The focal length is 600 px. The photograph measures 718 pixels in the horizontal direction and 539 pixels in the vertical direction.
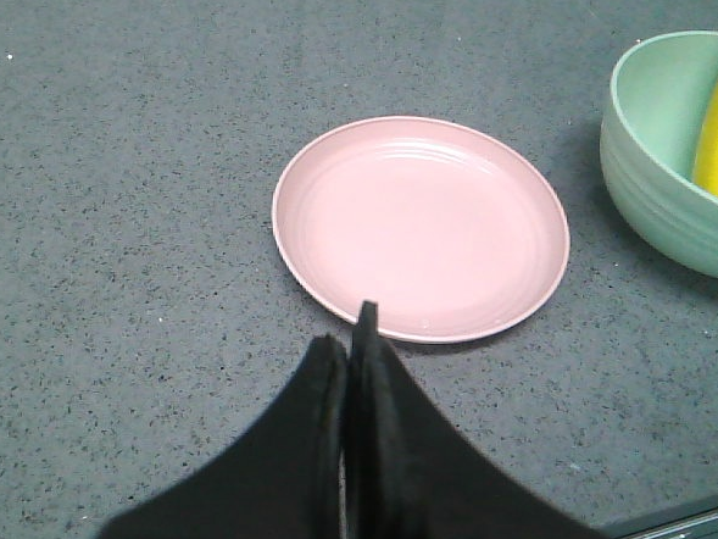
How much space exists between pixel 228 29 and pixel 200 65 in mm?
60

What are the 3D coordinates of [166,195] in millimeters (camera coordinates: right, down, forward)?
(-138, -53, 426)

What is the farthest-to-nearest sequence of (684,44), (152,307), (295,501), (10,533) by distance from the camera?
(684,44) > (152,307) > (10,533) > (295,501)

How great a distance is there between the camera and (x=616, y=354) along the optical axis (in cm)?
37.2

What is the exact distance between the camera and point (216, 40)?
0.544 metres

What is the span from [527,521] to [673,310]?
15.03 inches

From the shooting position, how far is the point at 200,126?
0.473 metres

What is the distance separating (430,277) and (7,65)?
40.3 centimetres

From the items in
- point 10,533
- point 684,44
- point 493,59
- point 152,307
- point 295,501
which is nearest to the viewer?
point 295,501

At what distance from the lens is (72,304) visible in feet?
1.208

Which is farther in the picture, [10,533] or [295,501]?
[10,533]

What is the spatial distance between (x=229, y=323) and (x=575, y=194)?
0.274 meters

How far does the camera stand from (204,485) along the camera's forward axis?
0.221ft

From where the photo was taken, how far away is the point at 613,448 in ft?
1.104

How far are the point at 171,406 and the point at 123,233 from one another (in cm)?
13.4

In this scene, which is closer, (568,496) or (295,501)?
(295,501)

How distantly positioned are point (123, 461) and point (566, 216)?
1.086 feet

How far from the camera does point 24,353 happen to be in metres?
0.347

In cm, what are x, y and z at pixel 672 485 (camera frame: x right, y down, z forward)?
(16.7, 11.5, 32.6)

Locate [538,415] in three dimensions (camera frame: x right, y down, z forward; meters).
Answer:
(0.102, 0.082, 0.345)

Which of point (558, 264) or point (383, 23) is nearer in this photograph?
point (558, 264)

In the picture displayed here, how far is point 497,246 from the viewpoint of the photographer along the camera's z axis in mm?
411

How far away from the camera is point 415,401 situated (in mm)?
94
